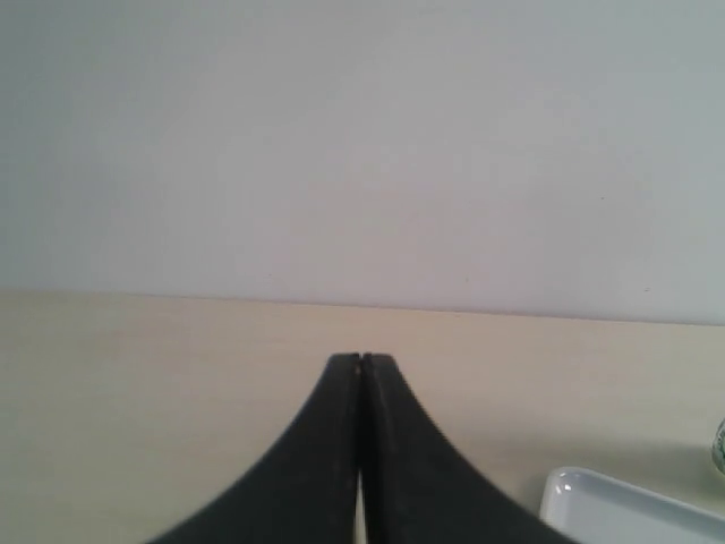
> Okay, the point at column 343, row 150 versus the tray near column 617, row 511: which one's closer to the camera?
the tray near column 617, row 511
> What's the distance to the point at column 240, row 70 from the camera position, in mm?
about 594 mm
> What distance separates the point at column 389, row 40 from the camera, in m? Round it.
about 0.59 m
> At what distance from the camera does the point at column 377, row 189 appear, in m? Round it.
about 0.66 m
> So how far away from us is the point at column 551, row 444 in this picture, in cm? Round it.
about 48 cm
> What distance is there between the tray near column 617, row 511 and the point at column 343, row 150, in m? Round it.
about 0.43 m
